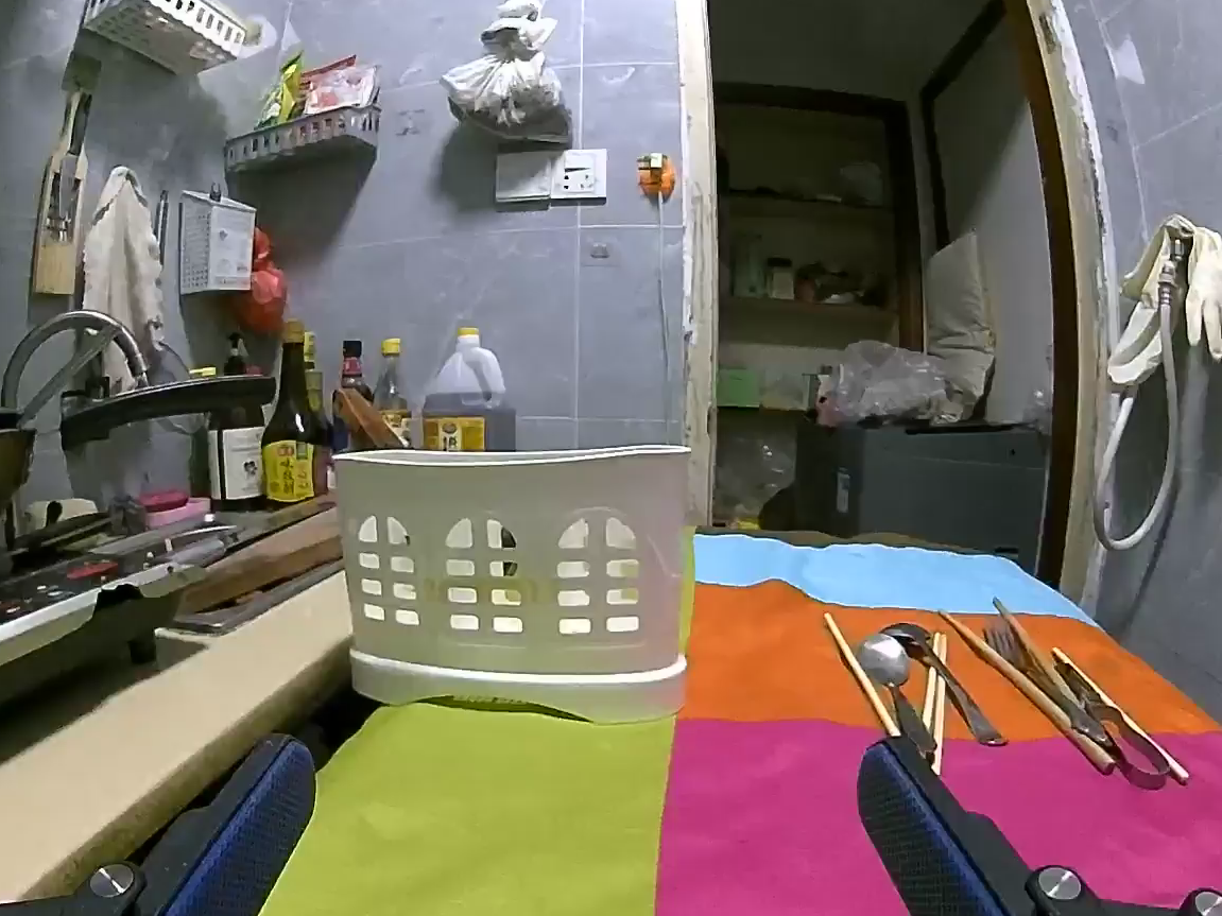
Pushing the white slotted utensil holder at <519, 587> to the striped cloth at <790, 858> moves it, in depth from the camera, closer
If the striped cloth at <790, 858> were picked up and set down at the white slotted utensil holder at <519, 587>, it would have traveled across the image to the left.
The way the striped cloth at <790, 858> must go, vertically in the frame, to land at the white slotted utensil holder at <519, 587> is up.
